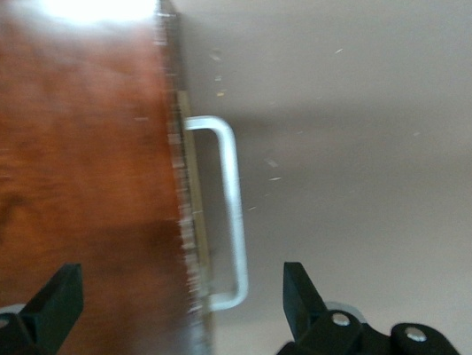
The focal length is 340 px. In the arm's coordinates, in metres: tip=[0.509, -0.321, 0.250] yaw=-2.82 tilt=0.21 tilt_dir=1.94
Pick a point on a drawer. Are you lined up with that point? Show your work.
Drawer: pixel (189, 196)
Going straight down, the gripper lands at: (186, 222)
Error right in the image ≈ 0.001 m
Error up in the image ≈ 0.015 m
Image right, in the arm's axes = (cos(yaw), sin(yaw)) = (cos(-2.82), sin(-2.82)) = (-0.949, -0.316)
Image up, in the arm's axes = (-sin(yaw), cos(yaw)) = (0.316, -0.949)
Move = error right × image right + error up × image up = 0.001 × (-0.949, -0.316) + 0.015 × (0.316, -0.949) = (0.004, -0.015) m
New position = tip + move = (0.509, -0.321) + (0.004, -0.015) = (0.513, -0.336) m
Distance to move = √(0.004² + (-0.015)²) = 0.016 m
Lined up (within 0.02 m)? 0.016 < 0.02, so yes
